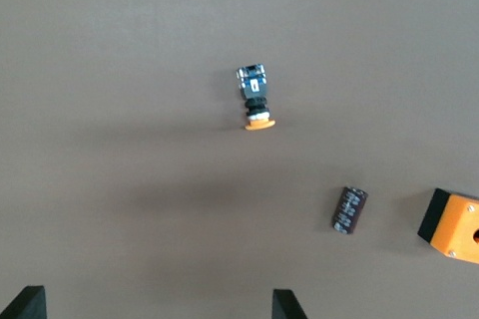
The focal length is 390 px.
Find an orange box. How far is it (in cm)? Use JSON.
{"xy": [461, 225], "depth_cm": 49.5}
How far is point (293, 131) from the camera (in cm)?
52.5
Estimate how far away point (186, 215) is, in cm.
55.4
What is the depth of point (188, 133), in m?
0.525
